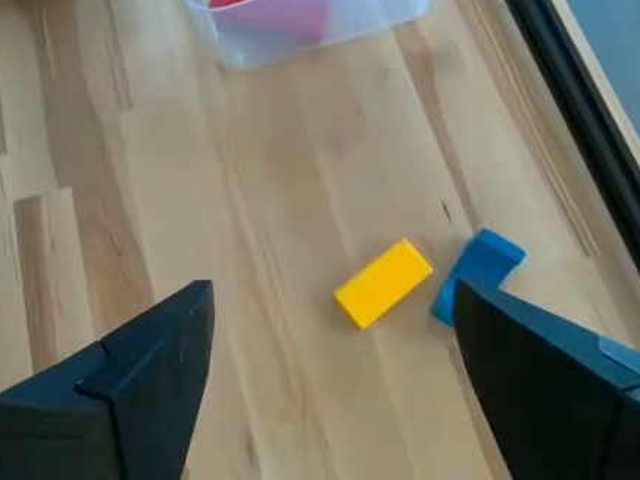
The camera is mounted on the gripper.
Compared with the jaws, is the loose yellow block at pixel (381, 283) on the left or the right?
Answer:
right
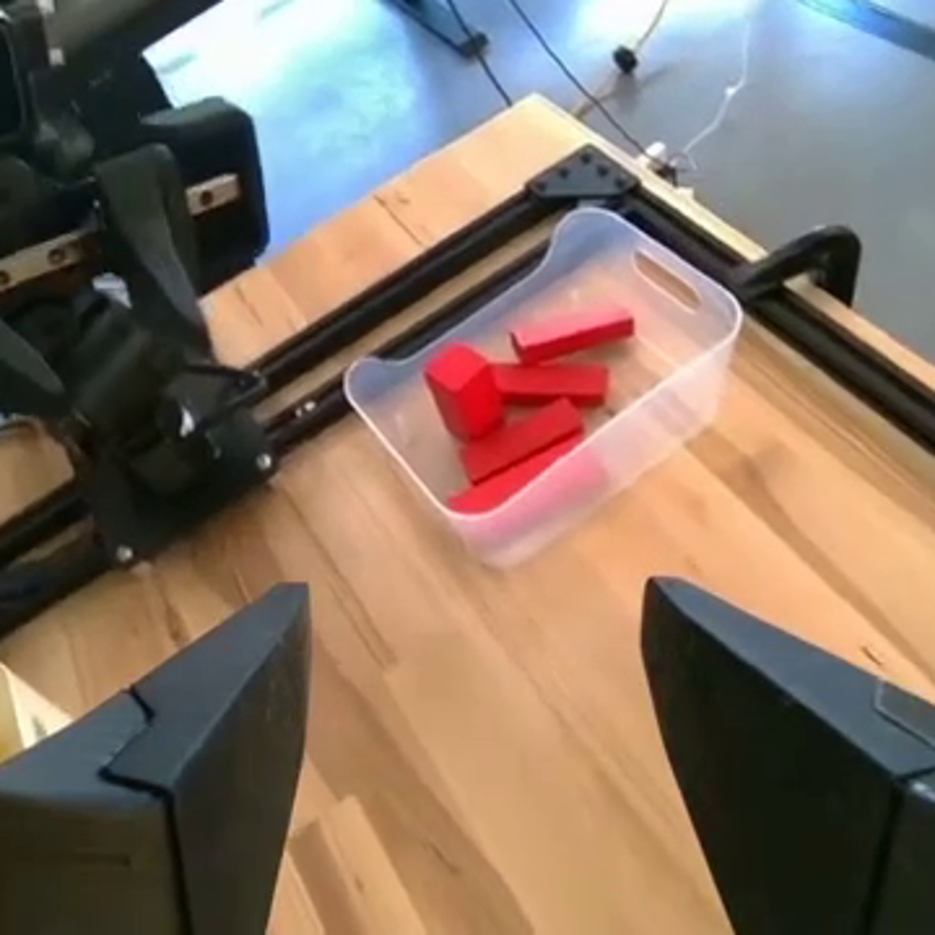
Compared with the jaws, is the red blocks at pixel (525, 427) on the left or the right?
Answer:
right
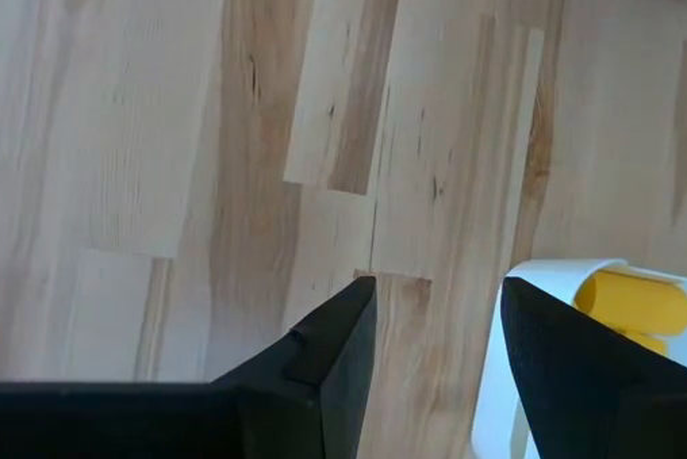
Compared with the jaws, is the yellow block at pixel (633, 302) on the left or the right?
Answer:
right
